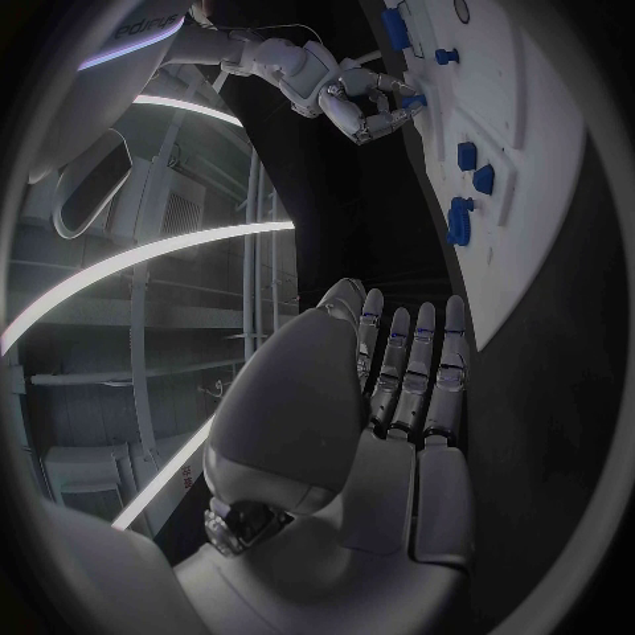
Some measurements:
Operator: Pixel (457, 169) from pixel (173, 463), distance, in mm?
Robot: About 1823mm.
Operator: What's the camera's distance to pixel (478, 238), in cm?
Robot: About 14.0cm.
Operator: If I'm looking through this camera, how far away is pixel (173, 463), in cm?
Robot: About 94.2cm.
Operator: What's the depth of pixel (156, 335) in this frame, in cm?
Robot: About 167.8cm.
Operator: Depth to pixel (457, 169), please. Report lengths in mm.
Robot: About 151mm.
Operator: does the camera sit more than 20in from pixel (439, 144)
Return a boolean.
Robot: False
